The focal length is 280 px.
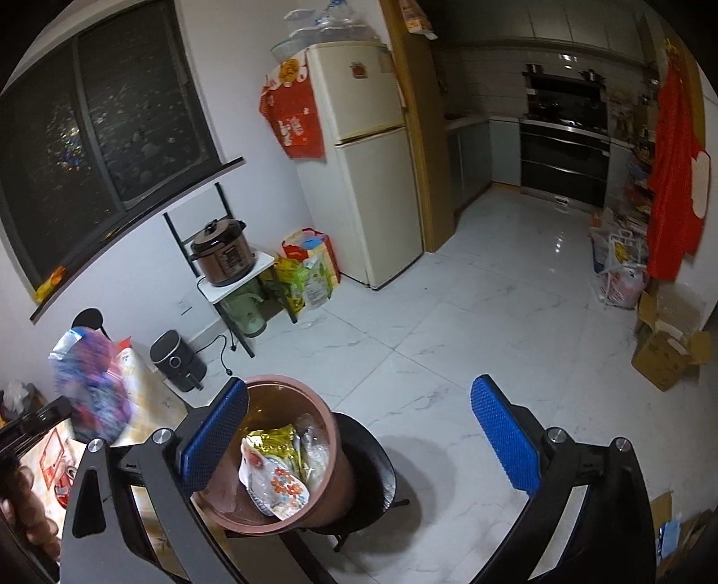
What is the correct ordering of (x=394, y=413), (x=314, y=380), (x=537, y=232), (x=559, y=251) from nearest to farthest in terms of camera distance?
(x=394, y=413) → (x=314, y=380) → (x=559, y=251) → (x=537, y=232)

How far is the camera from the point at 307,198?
1.590 meters

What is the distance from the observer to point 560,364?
0.998 m

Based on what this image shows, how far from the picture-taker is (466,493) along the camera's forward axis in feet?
2.420

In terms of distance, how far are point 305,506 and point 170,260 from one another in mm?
1502

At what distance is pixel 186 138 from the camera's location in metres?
1.197

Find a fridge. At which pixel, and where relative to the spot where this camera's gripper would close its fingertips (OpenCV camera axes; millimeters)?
[364,179], offset (32, -616, 1133)

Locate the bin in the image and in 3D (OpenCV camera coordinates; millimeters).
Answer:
(332, 453), at (-31, 194, 309)

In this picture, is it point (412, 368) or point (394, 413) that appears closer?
point (394, 413)

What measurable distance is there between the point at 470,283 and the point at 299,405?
1379 millimetres

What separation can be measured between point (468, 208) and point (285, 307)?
1.776 m

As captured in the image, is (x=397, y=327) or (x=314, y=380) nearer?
(x=314, y=380)

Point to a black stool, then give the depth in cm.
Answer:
(373, 453), 54.3 cm

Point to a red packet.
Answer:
(50, 453)

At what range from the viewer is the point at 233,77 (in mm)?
1086

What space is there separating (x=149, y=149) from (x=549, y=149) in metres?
3.104

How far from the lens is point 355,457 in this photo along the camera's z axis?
1.794 feet

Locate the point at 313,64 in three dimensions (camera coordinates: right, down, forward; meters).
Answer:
(-0.191, -1.012, 0.860)

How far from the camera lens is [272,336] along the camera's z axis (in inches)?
61.08

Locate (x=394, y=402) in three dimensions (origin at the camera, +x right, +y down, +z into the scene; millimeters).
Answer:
(154, 433, 1095)

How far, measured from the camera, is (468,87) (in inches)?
89.42
